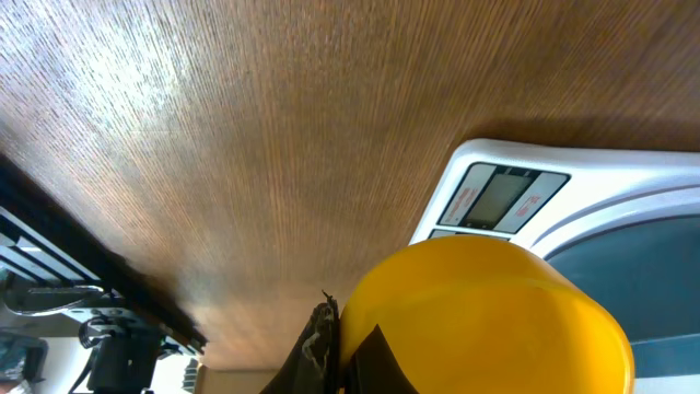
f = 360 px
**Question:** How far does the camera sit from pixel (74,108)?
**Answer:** 17.1 cm

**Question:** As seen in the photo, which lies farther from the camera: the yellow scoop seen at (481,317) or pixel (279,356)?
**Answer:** pixel (279,356)

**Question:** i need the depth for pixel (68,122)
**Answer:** 17.8 cm

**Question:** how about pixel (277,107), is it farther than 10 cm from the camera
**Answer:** yes

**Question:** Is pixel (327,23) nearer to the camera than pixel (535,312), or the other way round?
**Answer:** pixel (535,312)

